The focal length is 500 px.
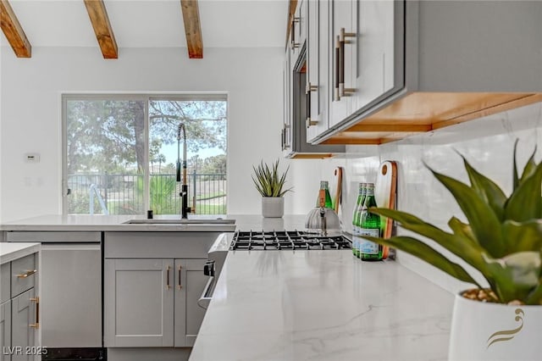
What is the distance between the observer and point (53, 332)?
3.13 metres

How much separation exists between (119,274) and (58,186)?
2.83m

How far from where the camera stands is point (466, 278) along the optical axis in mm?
566

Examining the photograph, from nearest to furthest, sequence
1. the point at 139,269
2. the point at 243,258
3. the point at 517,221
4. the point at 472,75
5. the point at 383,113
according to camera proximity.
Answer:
1. the point at 517,221
2. the point at 472,75
3. the point at 383,113
4. the point at 243,258
5. the point at 139,269

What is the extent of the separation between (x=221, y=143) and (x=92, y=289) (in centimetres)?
285

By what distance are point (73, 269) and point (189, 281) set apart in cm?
72

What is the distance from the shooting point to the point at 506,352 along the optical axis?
526mm

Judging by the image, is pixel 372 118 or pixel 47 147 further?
pixel 47 147

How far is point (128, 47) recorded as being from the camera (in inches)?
215

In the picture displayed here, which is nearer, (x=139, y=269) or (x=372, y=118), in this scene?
(x=372, y=118)

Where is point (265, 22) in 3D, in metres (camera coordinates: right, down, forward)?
(-0.06, -1.62, 5.17)

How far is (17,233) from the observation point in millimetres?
3148

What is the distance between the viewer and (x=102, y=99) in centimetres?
561

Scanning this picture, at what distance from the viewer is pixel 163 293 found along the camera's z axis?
313 centimetres

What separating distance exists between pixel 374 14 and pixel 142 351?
2855 millimetres

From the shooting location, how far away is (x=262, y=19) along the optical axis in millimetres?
5125

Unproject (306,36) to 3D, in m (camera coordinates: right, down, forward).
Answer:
(0.14, -0.55, 1.94)

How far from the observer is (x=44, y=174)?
217 inches

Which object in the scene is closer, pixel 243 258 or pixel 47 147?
pixel 243 258

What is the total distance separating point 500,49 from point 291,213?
4.81 meters

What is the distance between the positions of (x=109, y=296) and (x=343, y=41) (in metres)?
2.53

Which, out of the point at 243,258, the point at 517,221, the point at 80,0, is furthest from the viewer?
the point at 80,0

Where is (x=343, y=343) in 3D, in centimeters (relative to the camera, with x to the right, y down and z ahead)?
(12, 28, 86)
